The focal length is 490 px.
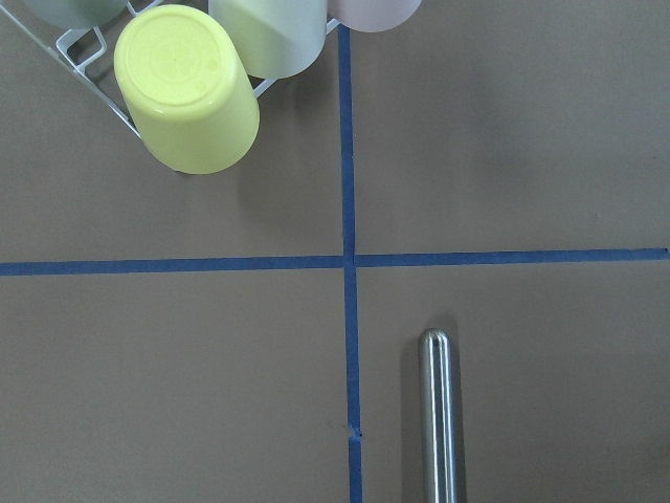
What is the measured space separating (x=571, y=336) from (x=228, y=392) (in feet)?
0.912

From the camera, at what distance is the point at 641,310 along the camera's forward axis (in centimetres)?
40.0

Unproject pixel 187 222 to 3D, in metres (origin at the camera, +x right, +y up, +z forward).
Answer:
(-0.116, 0.025, 0.382)

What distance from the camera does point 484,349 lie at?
392 mm

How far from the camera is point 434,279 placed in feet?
1.284

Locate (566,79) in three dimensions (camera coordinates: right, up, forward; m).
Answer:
(0.192, 0.146, 0.404)

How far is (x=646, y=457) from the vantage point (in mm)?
396

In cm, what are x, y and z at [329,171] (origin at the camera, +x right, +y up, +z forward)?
(-0.5, 6.6, 39.0)

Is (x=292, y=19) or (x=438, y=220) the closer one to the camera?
(x=292, y=19)

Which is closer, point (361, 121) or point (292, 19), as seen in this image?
point (292, 19)

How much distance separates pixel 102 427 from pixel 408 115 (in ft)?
1.122

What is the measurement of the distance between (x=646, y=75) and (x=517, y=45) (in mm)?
114

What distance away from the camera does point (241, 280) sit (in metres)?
0.382

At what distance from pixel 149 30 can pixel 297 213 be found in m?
0.184

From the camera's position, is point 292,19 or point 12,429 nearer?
point 292,19

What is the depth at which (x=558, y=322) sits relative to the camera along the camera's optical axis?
15.59 inches

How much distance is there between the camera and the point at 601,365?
396 mm

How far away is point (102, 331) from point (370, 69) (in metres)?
0.295

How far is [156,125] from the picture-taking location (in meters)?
0.239

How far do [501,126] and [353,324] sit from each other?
0.202 metres

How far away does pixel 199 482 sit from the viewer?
0.375 metres
